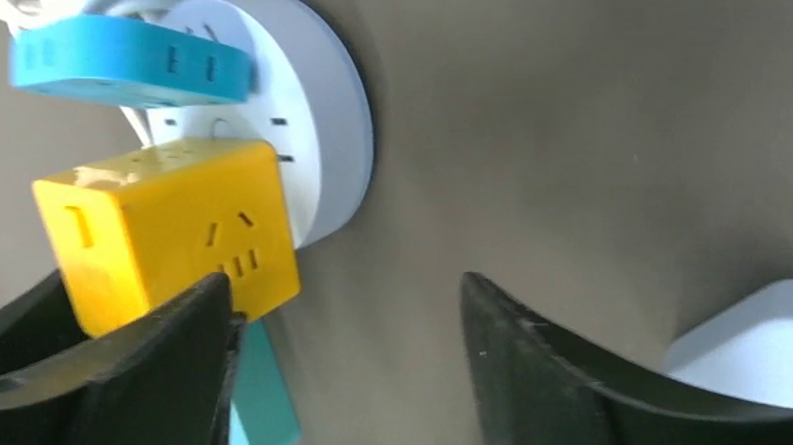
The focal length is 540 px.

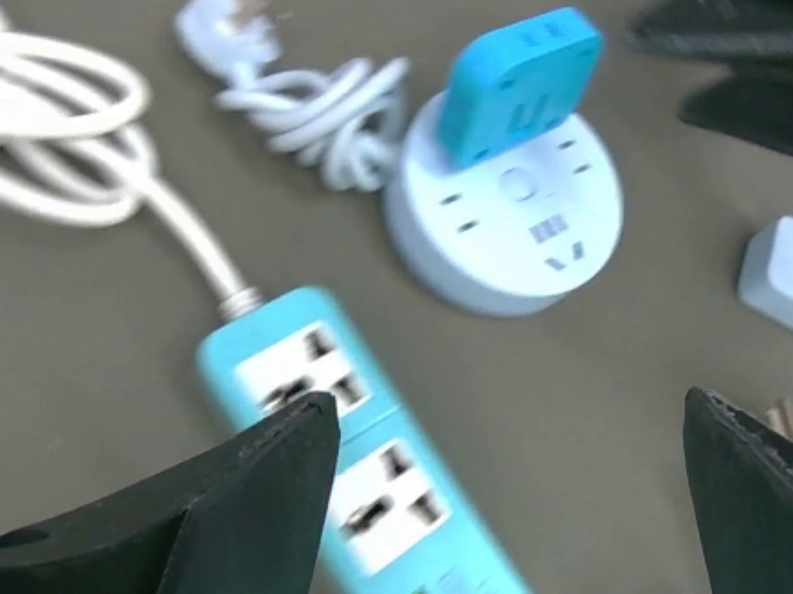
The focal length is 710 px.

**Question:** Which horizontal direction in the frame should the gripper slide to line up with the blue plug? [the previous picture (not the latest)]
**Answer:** left

